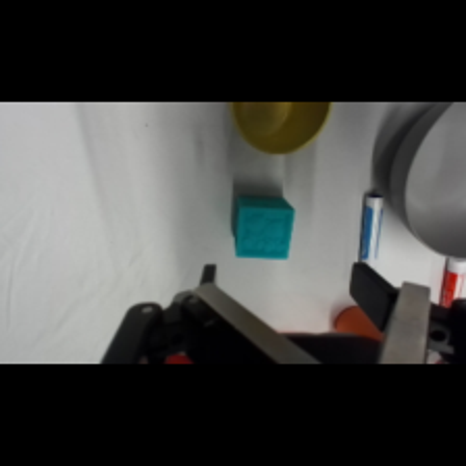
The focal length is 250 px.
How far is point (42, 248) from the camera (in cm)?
30.6
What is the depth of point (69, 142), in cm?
26.7
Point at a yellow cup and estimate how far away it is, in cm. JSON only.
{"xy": [277, 127], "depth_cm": 26.8}
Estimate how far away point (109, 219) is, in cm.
29.7
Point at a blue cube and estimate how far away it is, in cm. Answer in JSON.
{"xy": [263, 225], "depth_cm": 25.8}
